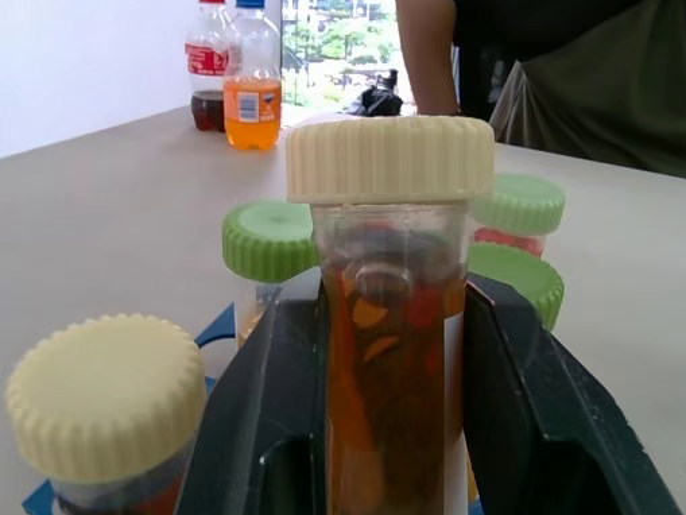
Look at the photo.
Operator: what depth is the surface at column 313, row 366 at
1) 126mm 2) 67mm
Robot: 2) 67mm
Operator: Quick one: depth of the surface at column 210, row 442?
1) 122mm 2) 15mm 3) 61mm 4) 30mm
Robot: 3) 61mm
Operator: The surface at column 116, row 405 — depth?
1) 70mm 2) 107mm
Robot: 2) 107mm
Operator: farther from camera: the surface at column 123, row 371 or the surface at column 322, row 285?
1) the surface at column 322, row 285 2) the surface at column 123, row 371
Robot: 2) the surface at column 123, row 371
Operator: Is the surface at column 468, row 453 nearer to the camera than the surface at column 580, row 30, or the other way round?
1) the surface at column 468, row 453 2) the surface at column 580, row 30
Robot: 1) the surface at column 468, row 453
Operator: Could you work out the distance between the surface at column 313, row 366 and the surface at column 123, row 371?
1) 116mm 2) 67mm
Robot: 2) 67mm
